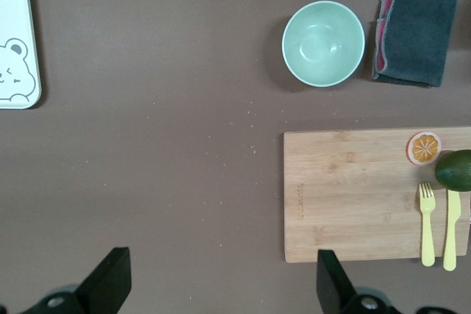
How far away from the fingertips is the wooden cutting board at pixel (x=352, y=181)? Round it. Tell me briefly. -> 0.42 m.
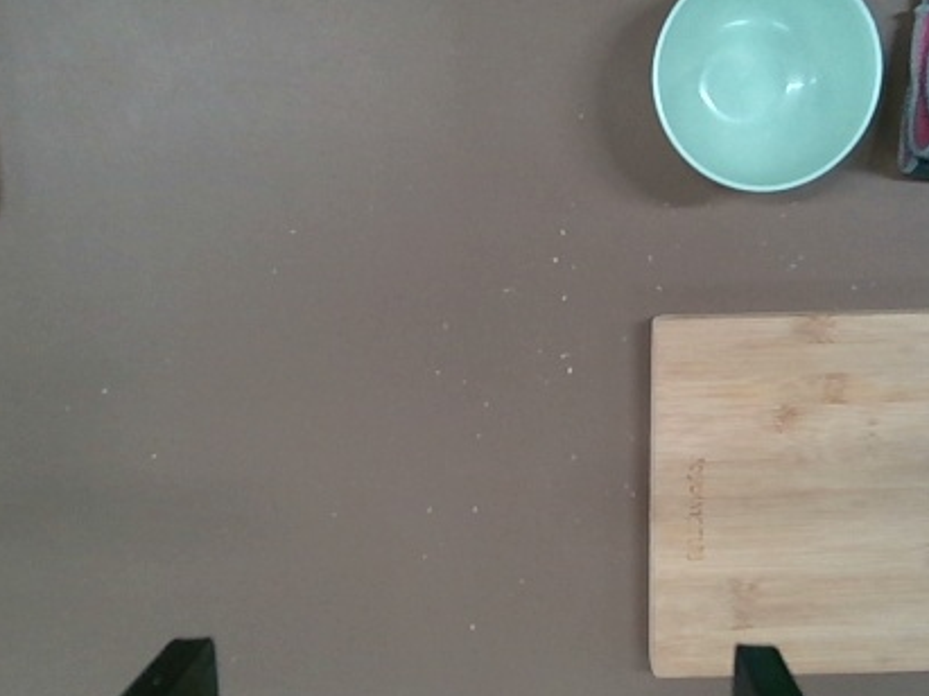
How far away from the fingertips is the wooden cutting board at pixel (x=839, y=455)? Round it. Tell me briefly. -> 0.42 m.
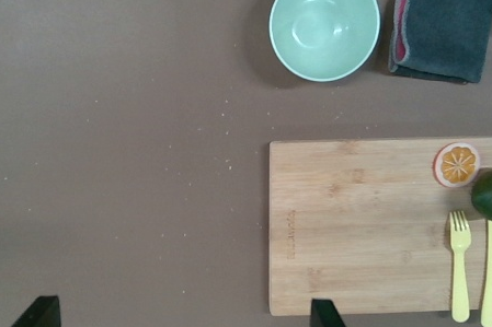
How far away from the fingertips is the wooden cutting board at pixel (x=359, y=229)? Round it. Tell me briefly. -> 0.42 m.
